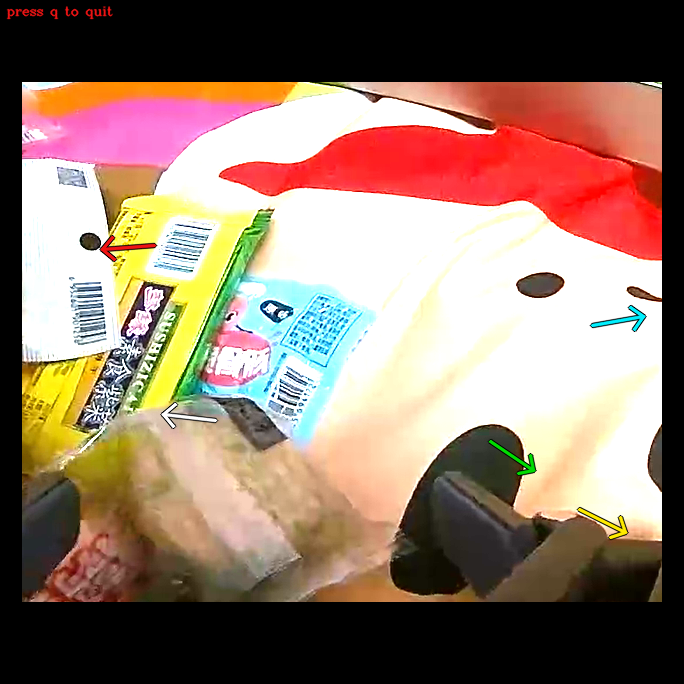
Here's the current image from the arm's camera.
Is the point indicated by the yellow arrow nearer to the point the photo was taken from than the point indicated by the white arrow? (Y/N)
Y
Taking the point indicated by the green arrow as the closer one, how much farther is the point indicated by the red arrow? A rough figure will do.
The point indicated by the red arrow sits 46 mm further back.
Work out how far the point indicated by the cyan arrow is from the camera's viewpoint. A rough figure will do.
Roughly 177 mm from the viewpoint.
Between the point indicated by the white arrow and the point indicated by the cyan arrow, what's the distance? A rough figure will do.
Somewhere around 136 mm.
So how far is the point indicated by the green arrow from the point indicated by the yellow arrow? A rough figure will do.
Approximately 31 mm.
